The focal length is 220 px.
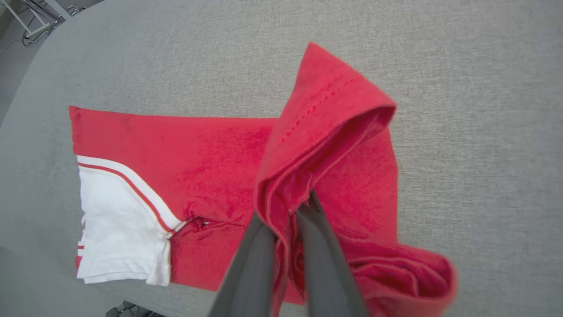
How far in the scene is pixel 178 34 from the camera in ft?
0.882

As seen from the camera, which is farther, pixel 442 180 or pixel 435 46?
pixel 435 46

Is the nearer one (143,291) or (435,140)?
(435,140)

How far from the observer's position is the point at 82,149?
0.222 metres

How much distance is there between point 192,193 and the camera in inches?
7.32

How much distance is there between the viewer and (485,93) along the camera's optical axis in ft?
0.491

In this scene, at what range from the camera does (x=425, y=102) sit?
0.160 m

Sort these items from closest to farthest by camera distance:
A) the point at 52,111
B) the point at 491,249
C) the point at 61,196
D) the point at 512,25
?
1. the point at 491,249
2. the point at 512,25
3. the point at 61,196
4. the point at 52,111

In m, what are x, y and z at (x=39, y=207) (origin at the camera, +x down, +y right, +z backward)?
(0.072, -0.346, -0.291)

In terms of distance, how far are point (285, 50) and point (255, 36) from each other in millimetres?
43

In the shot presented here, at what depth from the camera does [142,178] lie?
200 millimetres

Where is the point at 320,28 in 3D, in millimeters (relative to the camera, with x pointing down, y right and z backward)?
(-122, 37, -204)

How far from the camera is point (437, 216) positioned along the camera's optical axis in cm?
14.3

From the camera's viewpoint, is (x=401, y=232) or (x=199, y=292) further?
(x=199, y=292)

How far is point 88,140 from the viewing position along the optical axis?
221mm

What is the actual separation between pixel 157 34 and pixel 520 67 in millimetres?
381

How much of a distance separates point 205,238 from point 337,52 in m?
0.200

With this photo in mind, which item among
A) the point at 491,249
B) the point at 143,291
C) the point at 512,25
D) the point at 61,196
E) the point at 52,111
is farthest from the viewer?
the point at 52,111

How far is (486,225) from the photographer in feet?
0.438

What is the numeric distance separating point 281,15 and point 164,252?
255mm

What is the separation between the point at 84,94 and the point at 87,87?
0.48 inches

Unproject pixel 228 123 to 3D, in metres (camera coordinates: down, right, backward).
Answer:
(-0.031, -0.047, -0.196)

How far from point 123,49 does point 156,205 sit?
0.831 ft
